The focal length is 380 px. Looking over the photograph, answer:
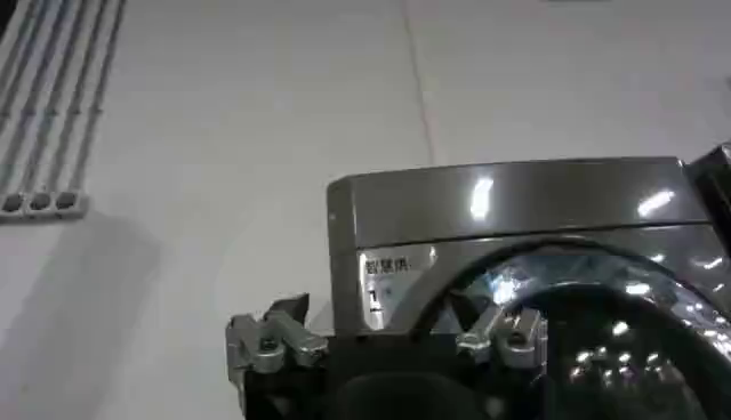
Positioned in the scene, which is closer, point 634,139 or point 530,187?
point 530,187

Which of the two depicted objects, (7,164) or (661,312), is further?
(7,164)

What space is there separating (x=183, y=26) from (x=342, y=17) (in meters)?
0.86

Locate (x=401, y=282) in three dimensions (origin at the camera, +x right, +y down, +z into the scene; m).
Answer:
(0.054, 0.105, 0.588)

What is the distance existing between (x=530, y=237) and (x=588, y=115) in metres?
1.49

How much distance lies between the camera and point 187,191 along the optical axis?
5.169ft

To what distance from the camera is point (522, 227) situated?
62.8 cm

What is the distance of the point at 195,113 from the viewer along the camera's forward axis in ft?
5.76

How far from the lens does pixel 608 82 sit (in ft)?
6.17

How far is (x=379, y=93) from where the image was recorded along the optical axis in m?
1.82

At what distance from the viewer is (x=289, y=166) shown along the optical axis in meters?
1.64

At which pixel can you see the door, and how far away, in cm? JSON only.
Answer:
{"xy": [617, 341], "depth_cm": 59.9}

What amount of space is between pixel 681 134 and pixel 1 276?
9.544ft

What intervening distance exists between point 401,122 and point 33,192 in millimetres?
1589

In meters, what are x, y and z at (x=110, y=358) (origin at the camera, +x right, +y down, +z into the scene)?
(-0.881, 0.495, 1.284)

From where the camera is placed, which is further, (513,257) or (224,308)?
(224,308)

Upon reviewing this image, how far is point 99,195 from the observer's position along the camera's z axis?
1561mm

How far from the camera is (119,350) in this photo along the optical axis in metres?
1.30
